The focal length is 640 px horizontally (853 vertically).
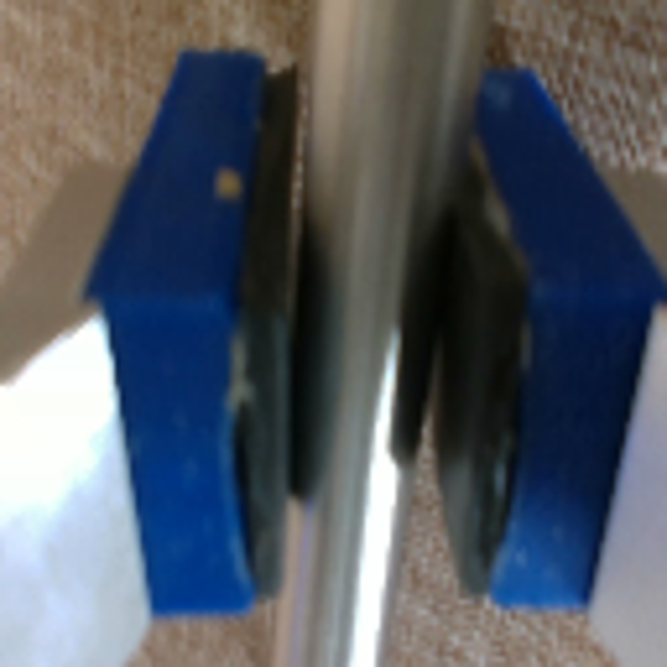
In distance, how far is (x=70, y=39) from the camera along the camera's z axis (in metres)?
0.176
